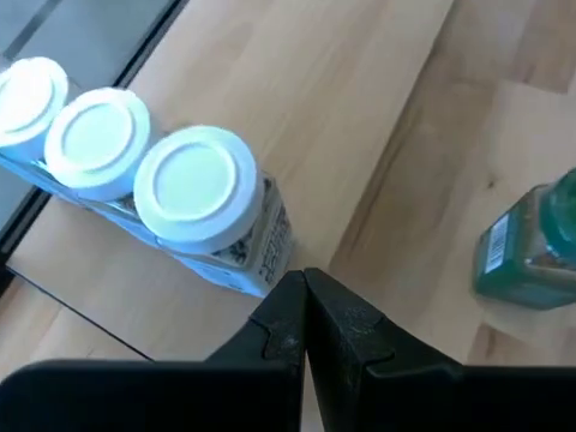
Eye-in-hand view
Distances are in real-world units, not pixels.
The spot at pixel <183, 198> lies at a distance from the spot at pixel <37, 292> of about 9 inches.
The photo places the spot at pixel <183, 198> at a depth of 5 inches.
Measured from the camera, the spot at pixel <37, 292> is 11 inches away.
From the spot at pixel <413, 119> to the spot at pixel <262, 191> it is 8 inches.
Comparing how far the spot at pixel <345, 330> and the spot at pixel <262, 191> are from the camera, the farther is the spot at pixel <262, 191>.
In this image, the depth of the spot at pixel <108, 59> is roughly 58 inches.
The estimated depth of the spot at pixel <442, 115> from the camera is 12 inches.
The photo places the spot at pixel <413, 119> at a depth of 12 inches.
